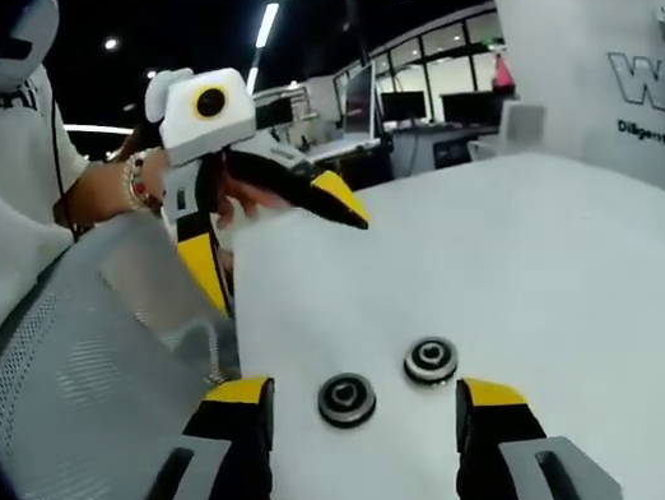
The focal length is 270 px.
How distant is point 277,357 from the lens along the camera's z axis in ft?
0.808

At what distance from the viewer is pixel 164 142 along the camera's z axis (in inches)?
6.22

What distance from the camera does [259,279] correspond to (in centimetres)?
38.9

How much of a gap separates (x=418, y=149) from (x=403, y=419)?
7.150 ft

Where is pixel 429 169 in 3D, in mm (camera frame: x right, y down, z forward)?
(794, -674, 2055)

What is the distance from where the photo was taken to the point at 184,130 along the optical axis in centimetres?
15.9

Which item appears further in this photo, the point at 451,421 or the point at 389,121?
the point at 389,121

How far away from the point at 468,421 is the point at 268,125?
3.750 m

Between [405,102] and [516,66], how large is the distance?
3.972ft

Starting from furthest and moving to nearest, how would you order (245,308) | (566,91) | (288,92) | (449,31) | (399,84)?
(288,92), (399,84), (449,31), (566,91), (245,308)

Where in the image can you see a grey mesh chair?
(83, 370)

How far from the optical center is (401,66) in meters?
3.568

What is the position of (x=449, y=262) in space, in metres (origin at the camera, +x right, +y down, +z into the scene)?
(0.149, 0.016, 0.324)

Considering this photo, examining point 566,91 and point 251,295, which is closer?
point 251,295

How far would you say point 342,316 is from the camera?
0.921ft

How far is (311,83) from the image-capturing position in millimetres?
4627

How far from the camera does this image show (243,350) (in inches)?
10.37

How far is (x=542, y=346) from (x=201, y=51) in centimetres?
443.4
